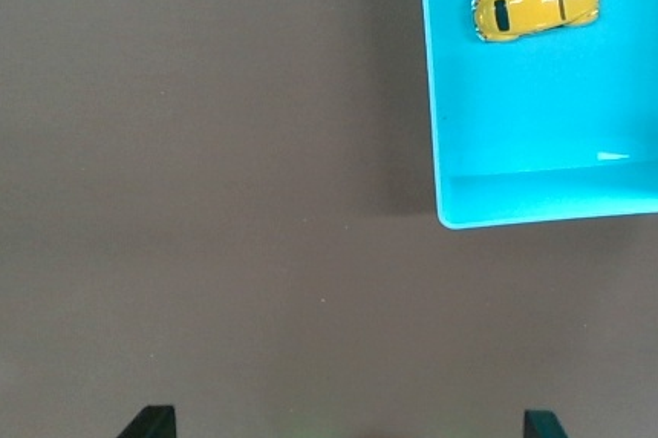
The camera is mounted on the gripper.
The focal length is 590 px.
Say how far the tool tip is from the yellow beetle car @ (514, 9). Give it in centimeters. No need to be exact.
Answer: roughly 41 centimeters
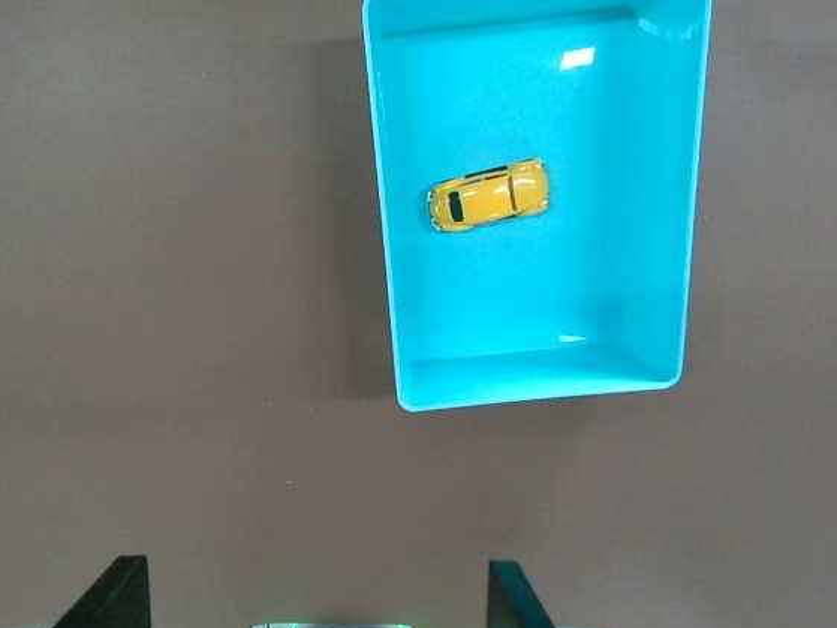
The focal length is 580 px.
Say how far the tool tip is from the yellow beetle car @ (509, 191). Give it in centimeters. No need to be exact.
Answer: roughly 42 centimeters
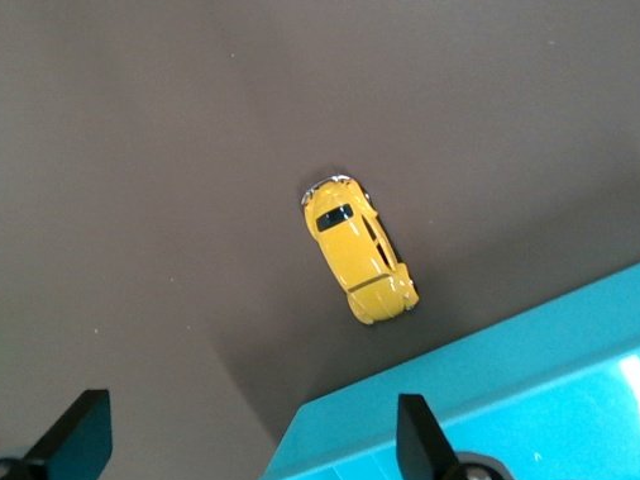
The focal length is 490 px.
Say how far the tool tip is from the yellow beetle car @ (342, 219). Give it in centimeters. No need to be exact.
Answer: roughly 18 centimeters
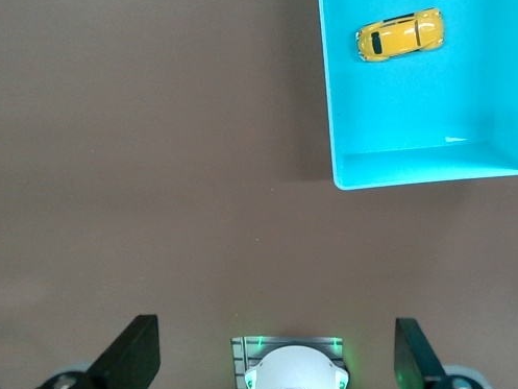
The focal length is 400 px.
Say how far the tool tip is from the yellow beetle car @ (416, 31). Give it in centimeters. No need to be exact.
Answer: roughly 42 centimeters
